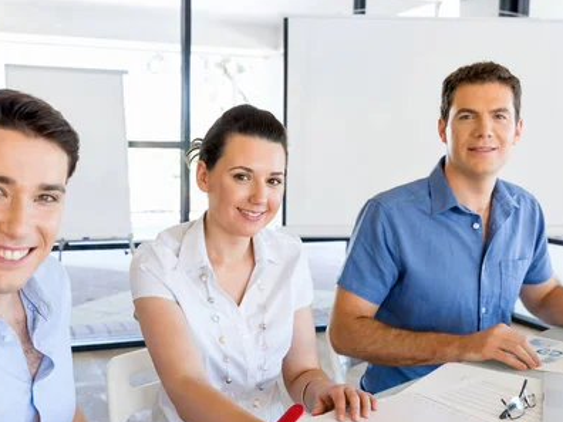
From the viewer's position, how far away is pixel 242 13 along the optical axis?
530cm

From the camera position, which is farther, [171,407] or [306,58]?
[306,58]

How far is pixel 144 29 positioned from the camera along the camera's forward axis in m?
4.70

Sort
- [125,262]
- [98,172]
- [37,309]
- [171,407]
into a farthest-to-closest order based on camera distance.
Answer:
[125,262] → [98,172] → [171,407] → [37,309]

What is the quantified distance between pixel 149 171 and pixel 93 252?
68cm

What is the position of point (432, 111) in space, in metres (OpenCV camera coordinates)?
(0.95, -0.62, 4.13)

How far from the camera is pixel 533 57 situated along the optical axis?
420cm

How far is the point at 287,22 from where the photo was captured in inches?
150

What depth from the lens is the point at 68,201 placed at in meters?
3.78

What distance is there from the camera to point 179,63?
13.8 ft

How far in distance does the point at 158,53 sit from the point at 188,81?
0.46 m

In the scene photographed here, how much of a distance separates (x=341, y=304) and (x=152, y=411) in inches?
23.3

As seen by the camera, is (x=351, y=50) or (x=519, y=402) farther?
(x=351, y=50)

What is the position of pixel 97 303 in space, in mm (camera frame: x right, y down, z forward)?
(-1340, 673, 4646)

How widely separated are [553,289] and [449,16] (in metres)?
2.90

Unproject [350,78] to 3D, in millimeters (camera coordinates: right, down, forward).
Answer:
(416, -802, 3976)

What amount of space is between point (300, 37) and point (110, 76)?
1.17m

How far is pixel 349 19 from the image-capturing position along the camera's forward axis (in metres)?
3.95

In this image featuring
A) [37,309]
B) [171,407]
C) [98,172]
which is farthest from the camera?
[98,172]

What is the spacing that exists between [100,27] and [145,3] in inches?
14.8

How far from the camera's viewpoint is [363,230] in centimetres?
187

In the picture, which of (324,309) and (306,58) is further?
(324,309)

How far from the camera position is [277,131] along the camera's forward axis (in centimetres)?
153
